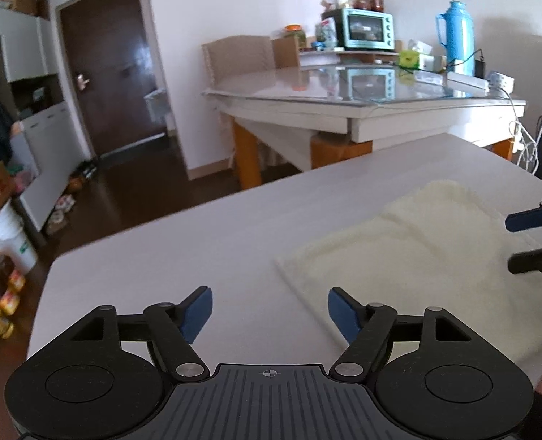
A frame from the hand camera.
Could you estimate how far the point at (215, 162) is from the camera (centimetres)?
193 centimeters
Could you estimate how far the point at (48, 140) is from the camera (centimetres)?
175 centimeters
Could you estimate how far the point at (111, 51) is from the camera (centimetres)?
227 centimeters
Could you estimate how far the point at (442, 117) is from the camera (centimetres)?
45 centimeters
